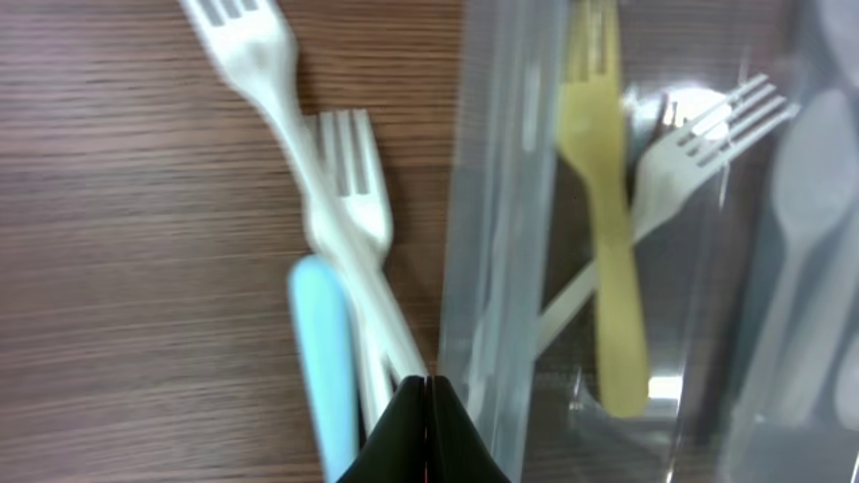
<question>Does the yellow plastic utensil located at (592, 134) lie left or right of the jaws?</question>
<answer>right</answer>
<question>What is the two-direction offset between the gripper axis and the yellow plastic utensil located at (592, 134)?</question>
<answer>right 0.065 m / up 0.035 m</answer>
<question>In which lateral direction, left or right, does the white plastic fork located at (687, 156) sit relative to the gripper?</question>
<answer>right</answer>
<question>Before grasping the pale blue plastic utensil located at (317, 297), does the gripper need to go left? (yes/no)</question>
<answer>yes</answer>
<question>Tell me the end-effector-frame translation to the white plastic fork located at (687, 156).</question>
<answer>right 0.107 m / up 0.026 m / forward 0.106 m</answer>
